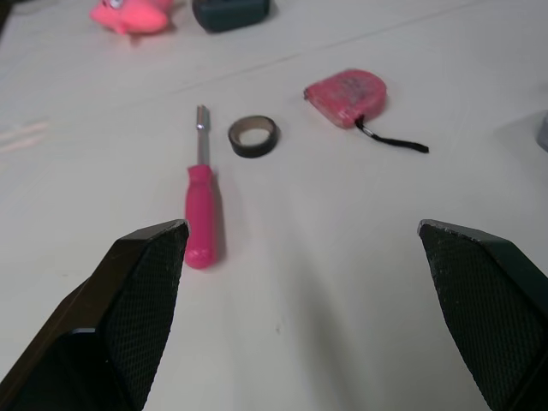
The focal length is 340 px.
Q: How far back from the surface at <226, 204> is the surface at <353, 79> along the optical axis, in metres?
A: The front-to-back separation from the surface at <226, 204> back to the surface at <353, 79> is 0.043 m.
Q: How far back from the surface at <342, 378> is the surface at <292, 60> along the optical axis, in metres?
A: The front-to-back separation from the surface at <342, 378> back to the surface at <292, 60> is 0.200 m.
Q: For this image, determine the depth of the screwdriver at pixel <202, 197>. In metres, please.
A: The estimated depth of the screwdriver at pixel <202, 197> from the camera is 0.239 m.
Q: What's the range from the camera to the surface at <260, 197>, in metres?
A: Along the camera's viewing axis, the surface at <260, 197> is 0.257 m out.
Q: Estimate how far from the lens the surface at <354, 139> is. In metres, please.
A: The depth of the surface at <354, 139> is 0.281 m.
